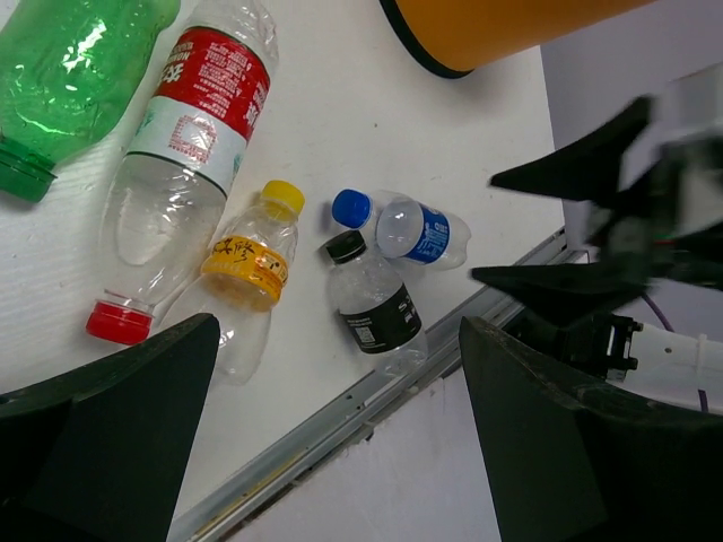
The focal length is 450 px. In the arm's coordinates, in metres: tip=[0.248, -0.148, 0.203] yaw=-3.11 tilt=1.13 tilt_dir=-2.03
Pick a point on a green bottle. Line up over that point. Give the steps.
Green bottle: at (73, 55)
Where the gripper would land: (159, 311)
Offset right in the picture ≈ -0.050 m
Offset up in the picture ≈ 0.132 m
Picture right, in the arm's axes = (cos(yaw), sin(yaw)) = (cos(-3.11), sin(-3.11)) = (-1.000, -0.032)
Picture up, in the arm's axes = (-sin(yaw), cos(yaw)) = (0.032, -1.000)
Move = offset right × picture right + offset up × picture up = -0.050 × (-1.000, -0.032) + 0.132 × (0.032, -1.000) = (0.054, -0.130) m
Goal = tip + move = (0.248, -0.148) + (0.054, -0.130) = (0.302, -0.278) m
Length of the move = √(0.054² + (-0.130)²) = 0.141 m
Lined up before moving (within 0.02 m)? 0.141 ≥ 0.02, so no
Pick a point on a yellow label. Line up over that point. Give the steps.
Yellow label: at (237, 256)
Where the gripper would land: (159, 311)
Offset right in the picture ≈ 0.045 m
Offset up in the picture ≈ 0.035 m
Picture right, in the arm's axes = (cos(yaw), sin(yaw)) = (cos(-3.11), sin(-3.11)) = (-1.000, -0.032)
Picture up, in the arm's axes = (-sin(yaw), cos(yaw)) = (0.032, -1.000)
Move = offset right × picture right + offset up × picture up = 0.045 × (-1.000, -0.032) + 0.035 × (0.032, -1.000) = (-0.044, -0.036) m
Goal = tip + move = (0.248, -0.148) + (-0.044, -0.036) = (0.204, -0.184) m
Length of the move = √((-0.044)² + (-0.036)²) = 0.057 m
Lined up before moving (within 0.02 m)? 0.057 ≥ 0.02, so no
